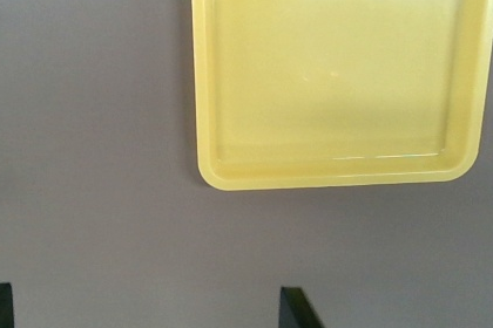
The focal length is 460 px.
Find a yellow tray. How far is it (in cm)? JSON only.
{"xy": [343, 65], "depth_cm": 53.3}
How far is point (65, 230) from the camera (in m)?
0.594
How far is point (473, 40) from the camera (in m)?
0.509
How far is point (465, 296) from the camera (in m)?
0.615
